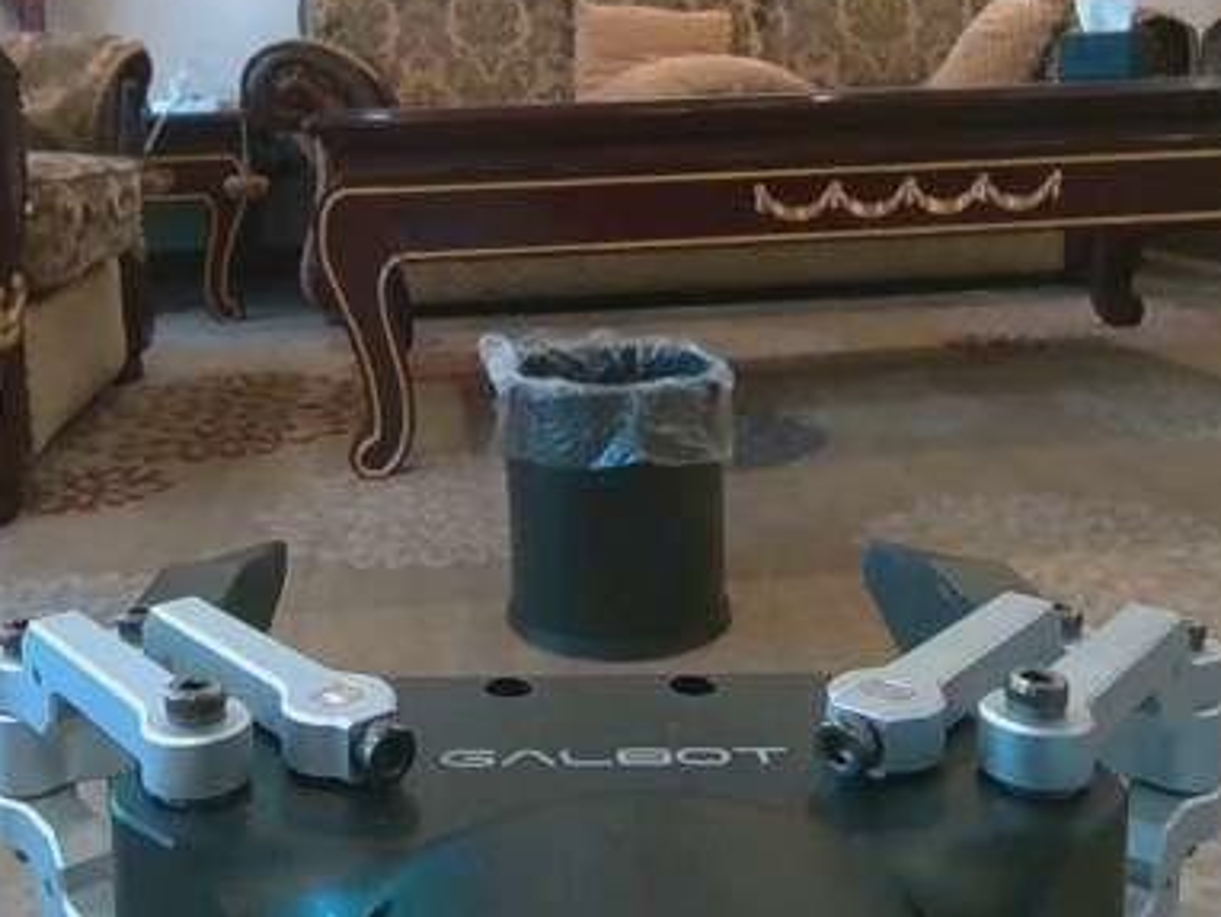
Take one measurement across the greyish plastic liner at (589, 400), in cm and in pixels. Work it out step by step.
Real size ≈ 21.9 cm
Edges: (500, 400), (730, 400)
Size in pixels = 730 − 500 = 230 px
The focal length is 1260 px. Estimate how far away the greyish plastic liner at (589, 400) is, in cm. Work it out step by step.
Depth = focal length × real size / size in pixels = 1260 × 21.9 / 230 = 120.0 cm
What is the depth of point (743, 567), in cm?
141.2
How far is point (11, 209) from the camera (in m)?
1.67
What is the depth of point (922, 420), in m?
1.97
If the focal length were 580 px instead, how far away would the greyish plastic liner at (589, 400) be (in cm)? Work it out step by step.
Depth = focal length × real size / size in pixels = 580 × 21.9 / 230 = 55.2 cm
